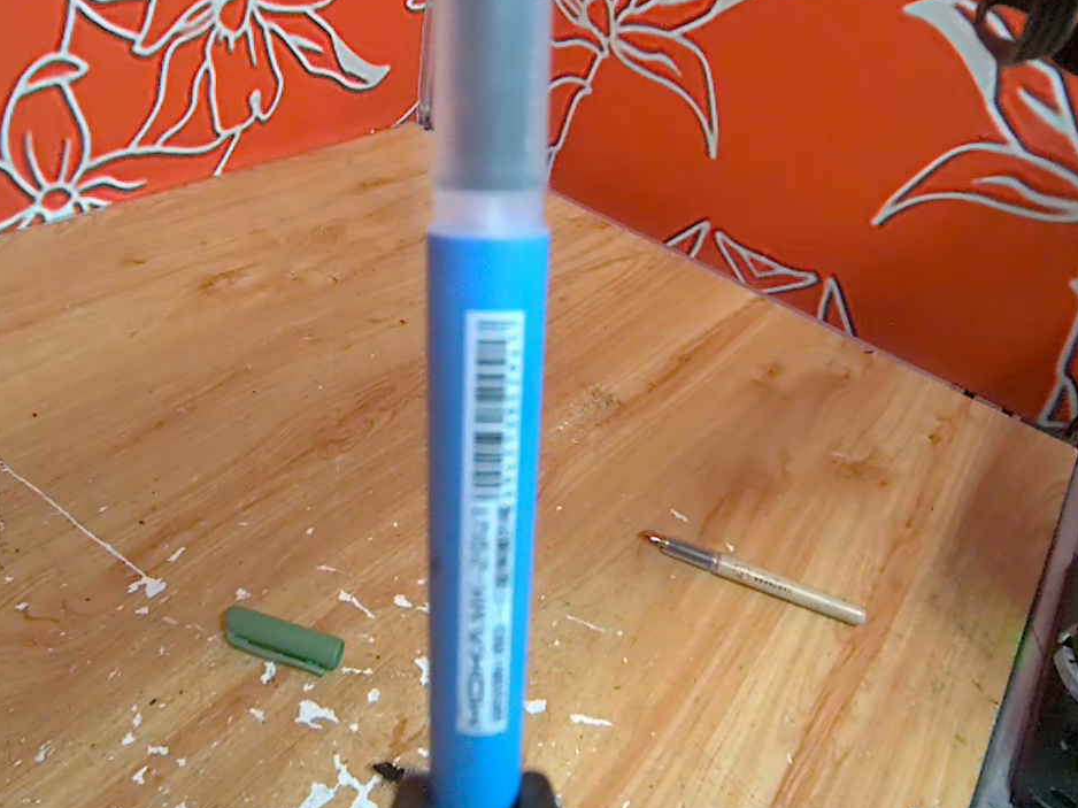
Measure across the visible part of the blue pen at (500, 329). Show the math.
Real size: about 1.1 cm
Opposite edges: (429, 328), (544, 330)
Size in pixels = sqrt((544 - 429)^2 + (330 - 328)^2) = 115 px
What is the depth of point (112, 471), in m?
0.443
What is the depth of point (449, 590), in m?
0.081
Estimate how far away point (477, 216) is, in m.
0.071
